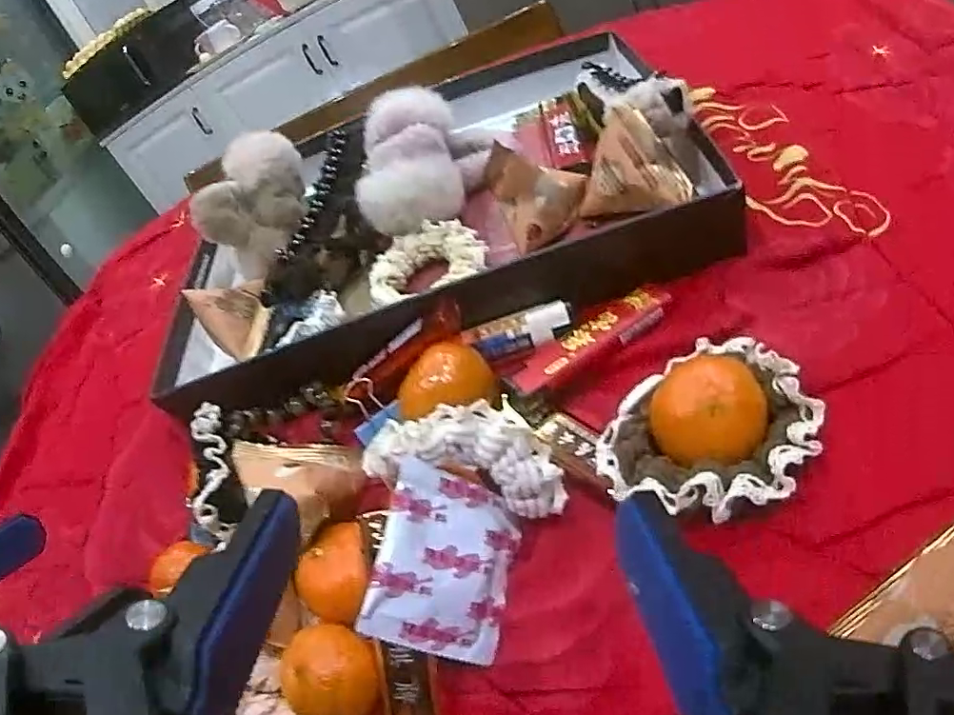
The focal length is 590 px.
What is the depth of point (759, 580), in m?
0.149
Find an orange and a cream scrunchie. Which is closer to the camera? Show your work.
Orange: at (705, 404), depth ≈ 16.6 cm
Cream scrunchie: at (457, 245), depth ≈ 28.9 cm
Compare the depths: 16.6 < 28.9
Answer: orange
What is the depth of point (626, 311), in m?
0.231
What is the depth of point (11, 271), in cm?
190.4
